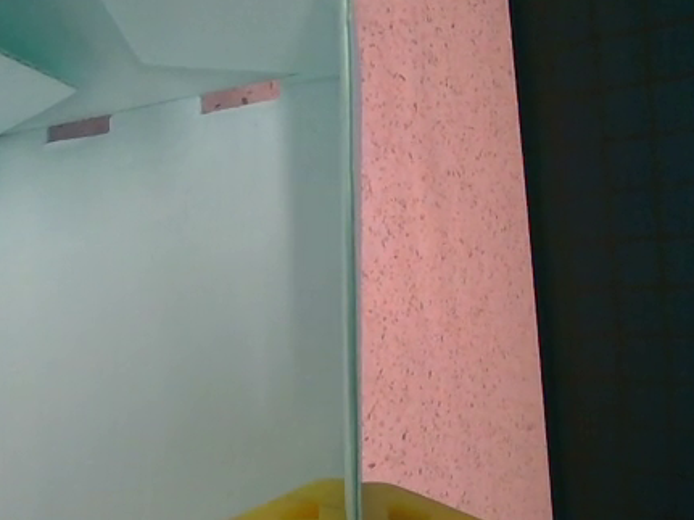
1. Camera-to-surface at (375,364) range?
31.0 centimeters
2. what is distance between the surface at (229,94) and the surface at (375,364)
19.5 centimeters
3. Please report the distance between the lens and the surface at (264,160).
13.7 centimeters
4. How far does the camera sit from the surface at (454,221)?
38.8 centimeters
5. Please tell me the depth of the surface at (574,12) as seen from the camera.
48.0 centimeters
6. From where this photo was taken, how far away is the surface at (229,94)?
14.0 centimeters
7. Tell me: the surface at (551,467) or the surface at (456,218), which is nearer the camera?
the surface at (456,218)
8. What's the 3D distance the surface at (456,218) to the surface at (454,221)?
0.3 centimeters
